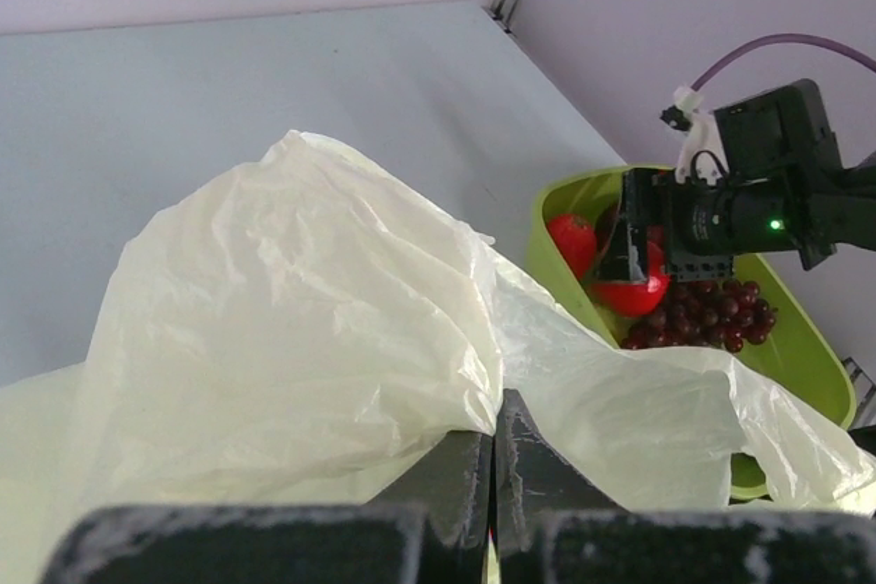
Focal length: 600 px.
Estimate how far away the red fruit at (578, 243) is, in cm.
62.1
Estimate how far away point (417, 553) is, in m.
0.04
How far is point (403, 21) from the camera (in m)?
0.79
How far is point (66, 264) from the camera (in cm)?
44.9
